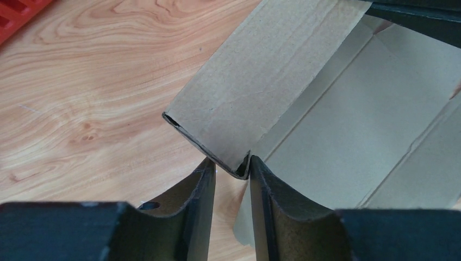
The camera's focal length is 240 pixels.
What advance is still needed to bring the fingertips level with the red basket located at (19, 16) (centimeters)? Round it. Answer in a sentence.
The forward offset of the red basket from the gripper's fingertips along the tool axis is 12 centimeters.
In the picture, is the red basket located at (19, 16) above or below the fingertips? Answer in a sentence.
The red basket located at (19, 16) appears above the fingertips in the picture.
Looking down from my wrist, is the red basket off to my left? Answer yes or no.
yes
